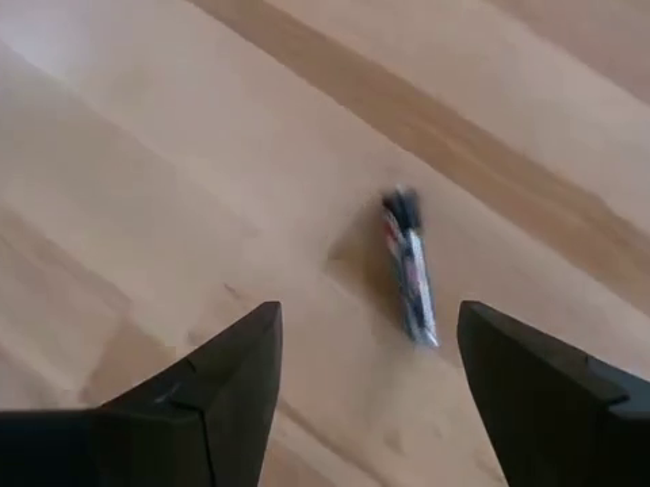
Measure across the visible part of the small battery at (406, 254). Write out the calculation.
Real size ≈ 4.9 cm
Edge pixels: (397, 187), (420, 343)
Size in the image = √((420 - 397)² + (343 - 187)²) = 158 px
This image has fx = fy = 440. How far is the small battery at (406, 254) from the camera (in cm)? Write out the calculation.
Depth = focal length · real size / size in the image = 440 · 4.9 / 158 = 13.6 cm
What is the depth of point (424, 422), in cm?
14.2
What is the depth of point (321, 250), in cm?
13.9
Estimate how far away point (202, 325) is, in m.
0.148
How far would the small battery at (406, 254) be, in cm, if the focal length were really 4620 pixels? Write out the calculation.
Depth = focal length · real size / size in the image = 4620 · 4.9 / 158 = 143.3 cm
